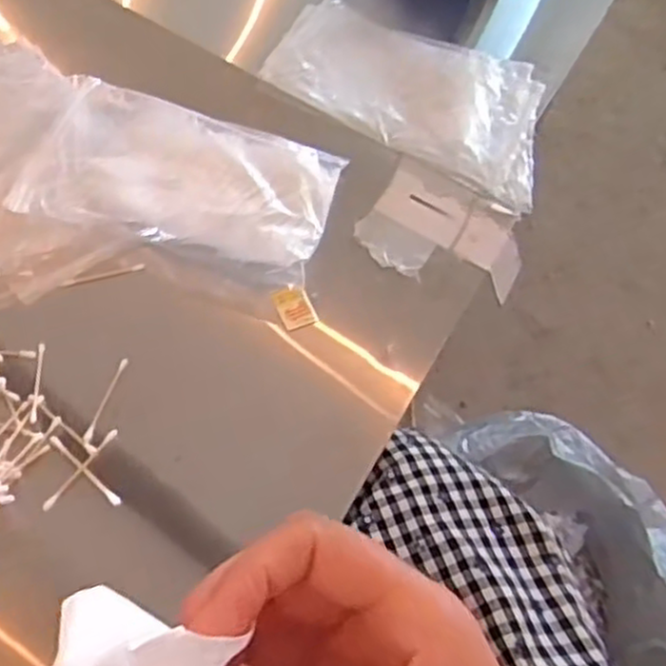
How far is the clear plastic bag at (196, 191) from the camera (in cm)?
69.4
